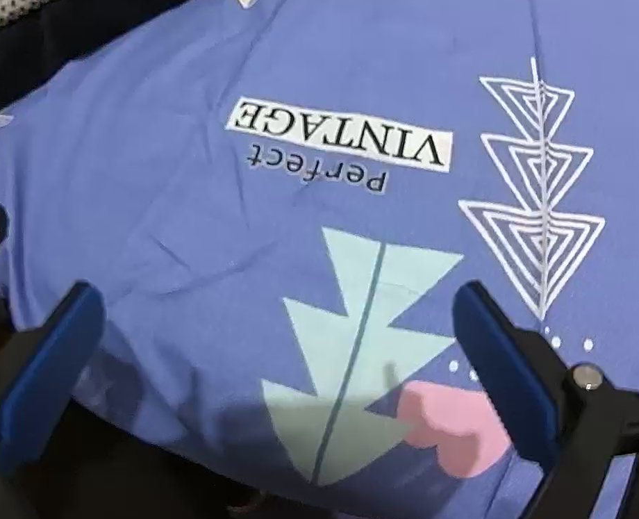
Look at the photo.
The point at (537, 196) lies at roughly 0.26 meters from the camera.
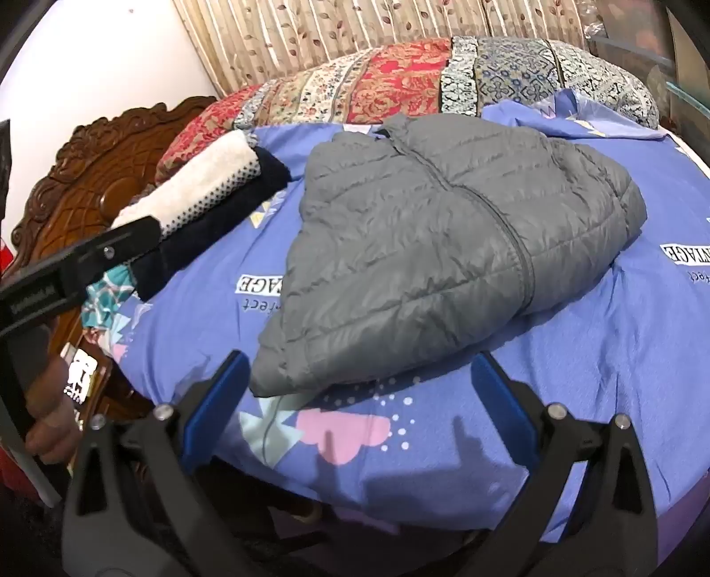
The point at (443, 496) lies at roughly 0.15 meters from the camera.
